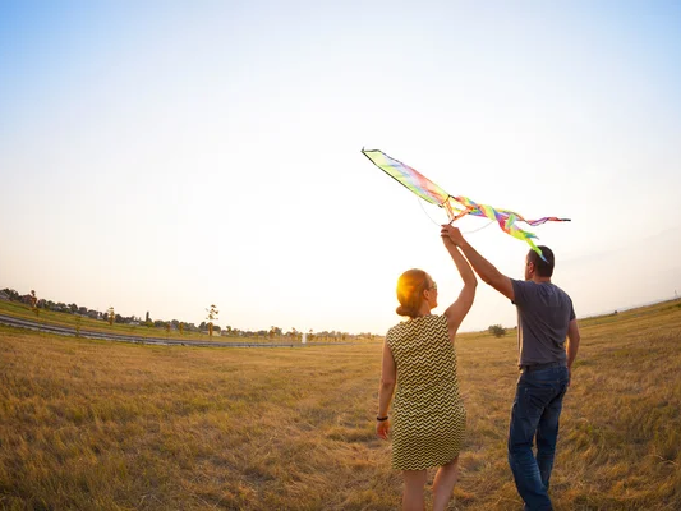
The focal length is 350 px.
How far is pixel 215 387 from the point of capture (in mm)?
13819

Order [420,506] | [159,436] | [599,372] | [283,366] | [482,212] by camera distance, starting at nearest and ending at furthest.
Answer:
[420,506], [482,212], [159,436], [599,372], [283,366]

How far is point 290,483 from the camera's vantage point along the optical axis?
5.50 meters

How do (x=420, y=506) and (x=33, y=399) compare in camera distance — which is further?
(x=33, y=399)

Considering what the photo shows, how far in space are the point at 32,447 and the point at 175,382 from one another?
850cm

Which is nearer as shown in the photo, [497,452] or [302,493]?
[302,493]

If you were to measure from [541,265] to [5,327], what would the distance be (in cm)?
5242

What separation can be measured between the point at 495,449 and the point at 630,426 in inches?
106

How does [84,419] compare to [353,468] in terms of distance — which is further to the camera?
[84,419]

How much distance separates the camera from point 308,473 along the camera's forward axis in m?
5.85

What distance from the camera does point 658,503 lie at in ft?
13.0

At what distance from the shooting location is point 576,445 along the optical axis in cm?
610

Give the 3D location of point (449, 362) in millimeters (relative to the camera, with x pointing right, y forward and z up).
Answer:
(975, 3089, -954)

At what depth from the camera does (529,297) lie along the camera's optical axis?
12.1ft

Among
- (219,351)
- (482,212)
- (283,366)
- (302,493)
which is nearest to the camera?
(482,212)

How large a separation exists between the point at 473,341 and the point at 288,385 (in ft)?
190

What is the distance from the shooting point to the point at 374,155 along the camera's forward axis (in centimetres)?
361

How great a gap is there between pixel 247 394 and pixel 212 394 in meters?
1.14

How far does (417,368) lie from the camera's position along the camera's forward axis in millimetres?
3029

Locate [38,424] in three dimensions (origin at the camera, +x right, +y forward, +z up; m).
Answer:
(-6.49, 7.91, -3.66)

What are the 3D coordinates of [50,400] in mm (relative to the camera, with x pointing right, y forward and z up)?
(-7750, 9809, -3901)

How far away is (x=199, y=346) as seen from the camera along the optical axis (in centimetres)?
5498

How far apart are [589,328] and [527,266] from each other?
57.5 meters
